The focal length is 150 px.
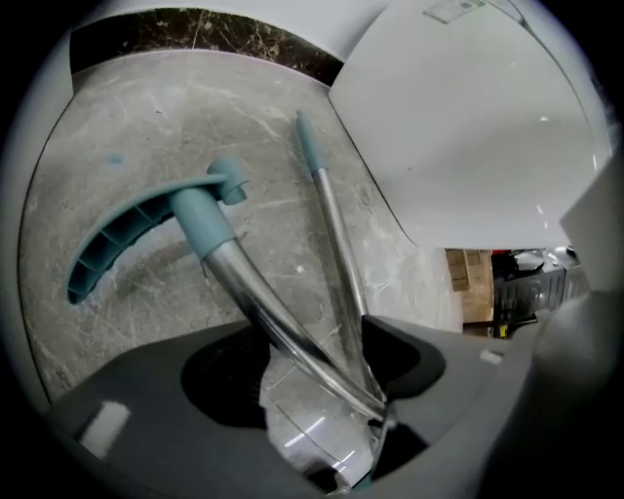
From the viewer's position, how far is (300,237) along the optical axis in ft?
0.458

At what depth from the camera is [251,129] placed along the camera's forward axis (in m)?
0.134

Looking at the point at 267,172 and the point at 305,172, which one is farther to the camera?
the point at 305,172

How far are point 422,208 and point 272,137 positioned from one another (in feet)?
0.896

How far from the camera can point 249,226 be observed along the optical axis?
0.372 ft

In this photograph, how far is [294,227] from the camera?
13.9cm

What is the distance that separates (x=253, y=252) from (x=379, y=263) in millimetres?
180

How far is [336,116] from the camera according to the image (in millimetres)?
271

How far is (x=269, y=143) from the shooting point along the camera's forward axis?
0.475 ft

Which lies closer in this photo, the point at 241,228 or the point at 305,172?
the point at 241,228

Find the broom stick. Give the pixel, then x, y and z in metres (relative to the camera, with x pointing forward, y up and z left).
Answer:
[331,215], at (0.122, 0.027, -0.015)

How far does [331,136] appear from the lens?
228 millimetres

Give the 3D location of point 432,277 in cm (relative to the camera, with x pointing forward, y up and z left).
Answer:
(37.8, -9.1, -37.1)

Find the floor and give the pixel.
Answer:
[128, 128]

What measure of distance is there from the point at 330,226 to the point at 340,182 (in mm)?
114

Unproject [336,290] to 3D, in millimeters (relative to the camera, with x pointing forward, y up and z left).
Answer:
(150, -45, -25)

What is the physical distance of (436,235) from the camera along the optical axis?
0.827 ft

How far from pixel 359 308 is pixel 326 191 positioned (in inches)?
4.10

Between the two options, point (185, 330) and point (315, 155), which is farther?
point (315, 155)

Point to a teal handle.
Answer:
(196, 210)
